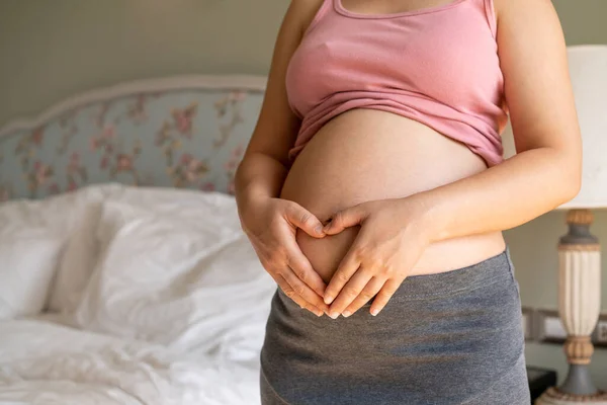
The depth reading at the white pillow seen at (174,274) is 2.3 m.
